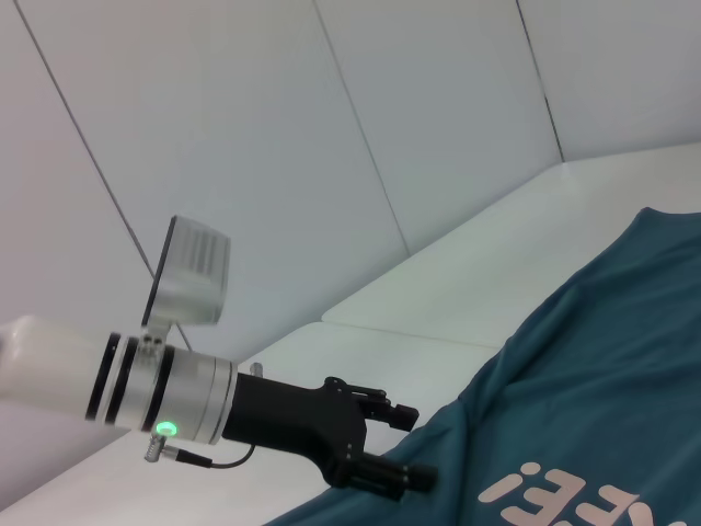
Query: Is the spot at <230, 456> or the spot at <334, 227> the nearer one?
Result: the spot at <230, 456>
Query: hey which is further back, the spot at <485, 84> or the spot at <118, 491>
Result: the spot at <485, 84>
Query: Is the distance from the camera to the spot at <195, 295> greater than the distance to the spot at <33, 206>? Yes or no?
Result: no
Query: How far are the spot at <334, 227> and the spot at <485, 84> from each other? A rough figure will do.
Result: 38 cm
Query: Where along the depth axis is the spot at <226, 96>, counting from the camera? A rough figure will do.
Result: 91 cm
Query: Quick check: how far is the spot at <226, 96> from the spot at <195, 295>? A rough figure will do.
Result: 56 cm
